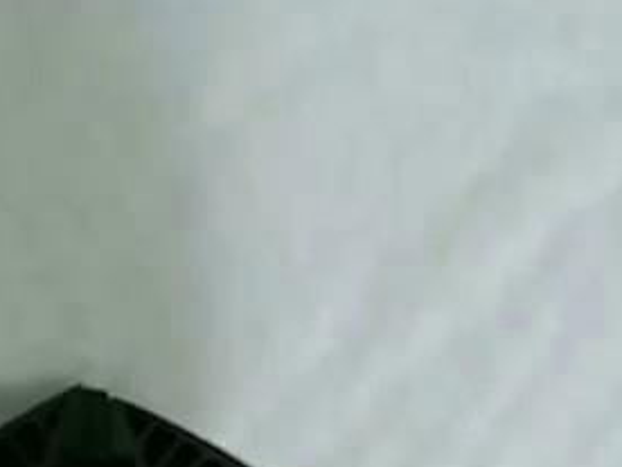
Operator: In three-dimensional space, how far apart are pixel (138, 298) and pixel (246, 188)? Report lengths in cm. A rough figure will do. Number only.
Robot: 2
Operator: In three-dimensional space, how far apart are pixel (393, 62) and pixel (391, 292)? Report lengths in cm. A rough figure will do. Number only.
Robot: 3
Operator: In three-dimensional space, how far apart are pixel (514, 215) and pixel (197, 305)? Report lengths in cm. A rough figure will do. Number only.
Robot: 4
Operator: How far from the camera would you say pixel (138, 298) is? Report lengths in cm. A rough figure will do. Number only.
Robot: 12
